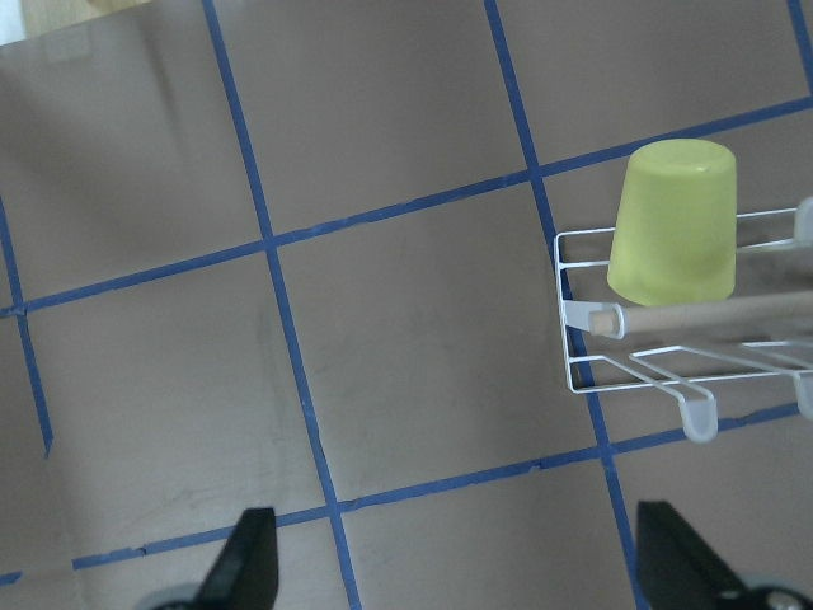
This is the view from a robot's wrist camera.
Input: If the gripper moves 80 mm in the direction it points, is it still short of the cup, or not? (Y/N)
Output: Y
Input: How far left/right must the TCP travel to sit in line with the cup in millimetres?
Output: right 140
